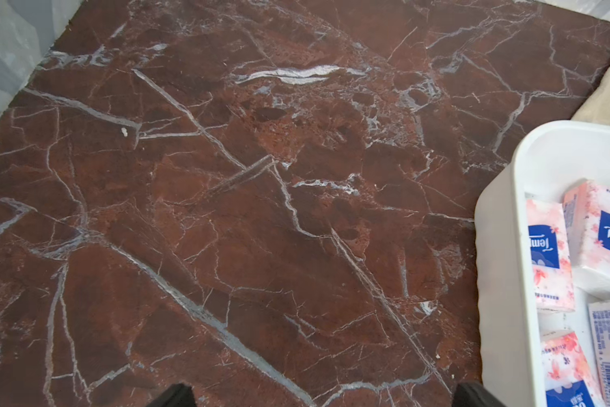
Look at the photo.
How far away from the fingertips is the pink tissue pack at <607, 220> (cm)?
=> approximately 24.3 cm
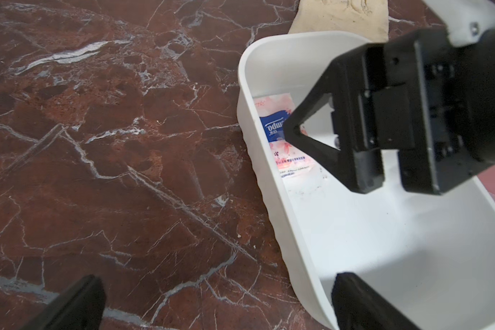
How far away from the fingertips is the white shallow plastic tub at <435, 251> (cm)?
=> approximately 23.2 cm
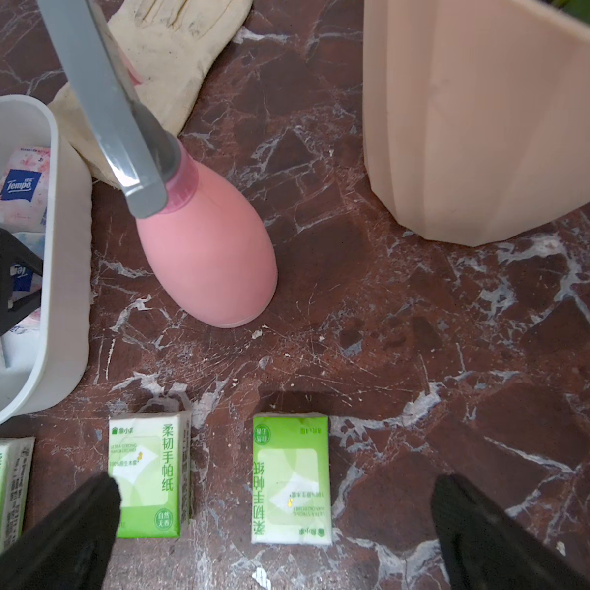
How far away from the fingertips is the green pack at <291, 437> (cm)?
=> approximately 13.5 cm
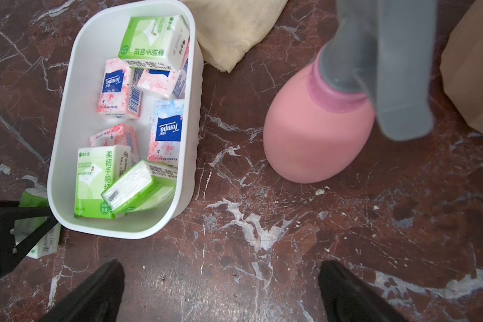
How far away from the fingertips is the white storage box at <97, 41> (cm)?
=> approximately 31.0 cm
